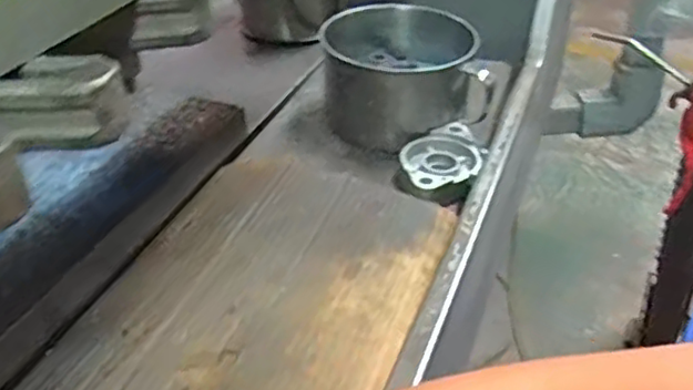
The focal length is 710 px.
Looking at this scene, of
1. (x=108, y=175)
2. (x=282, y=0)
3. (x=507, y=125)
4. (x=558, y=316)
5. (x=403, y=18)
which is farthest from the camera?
(x=558, y=316)

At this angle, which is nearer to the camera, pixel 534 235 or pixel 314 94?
pixel 314 94

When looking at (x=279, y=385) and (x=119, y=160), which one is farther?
(x=119, y=160)

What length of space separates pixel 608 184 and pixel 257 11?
1.535 m

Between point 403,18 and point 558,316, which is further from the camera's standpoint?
point 558,316

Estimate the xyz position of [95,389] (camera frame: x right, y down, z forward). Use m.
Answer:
(-0.137, 0.106, 0.400)

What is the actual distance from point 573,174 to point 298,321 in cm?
179.7

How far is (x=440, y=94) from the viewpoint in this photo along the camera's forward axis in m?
0.620

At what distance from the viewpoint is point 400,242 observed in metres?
0.497

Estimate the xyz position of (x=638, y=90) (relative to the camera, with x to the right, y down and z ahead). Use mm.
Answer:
(459, -165, 1100)

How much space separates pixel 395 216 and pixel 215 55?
384 mm

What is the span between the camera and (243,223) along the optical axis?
496 millimetres

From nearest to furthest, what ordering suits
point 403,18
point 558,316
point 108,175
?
point 108,175
point 403,18
point 558,316

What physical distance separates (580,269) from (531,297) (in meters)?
0.146

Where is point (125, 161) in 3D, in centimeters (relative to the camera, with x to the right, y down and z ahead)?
(-16.5, -2.6, 53.6)

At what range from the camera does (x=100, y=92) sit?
271 millimetres

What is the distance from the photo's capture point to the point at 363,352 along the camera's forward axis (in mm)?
426

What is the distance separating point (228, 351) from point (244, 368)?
1.5cm

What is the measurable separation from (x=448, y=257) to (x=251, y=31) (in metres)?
0.469

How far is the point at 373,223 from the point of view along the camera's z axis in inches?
19.90

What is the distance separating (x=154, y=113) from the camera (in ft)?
1.917

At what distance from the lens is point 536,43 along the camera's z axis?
70.2cm

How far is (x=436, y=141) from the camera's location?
605mm
